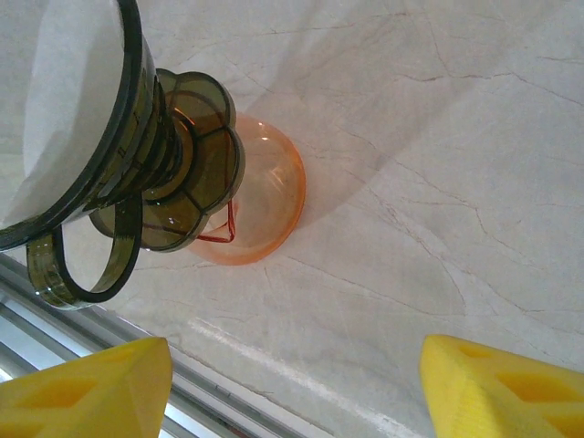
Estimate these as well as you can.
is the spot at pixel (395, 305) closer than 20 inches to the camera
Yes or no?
Yes.
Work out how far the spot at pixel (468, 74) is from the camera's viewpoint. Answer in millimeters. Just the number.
226
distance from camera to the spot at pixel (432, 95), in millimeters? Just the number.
231
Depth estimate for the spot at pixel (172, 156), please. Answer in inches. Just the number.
6.2
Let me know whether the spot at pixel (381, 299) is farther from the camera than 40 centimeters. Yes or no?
No.
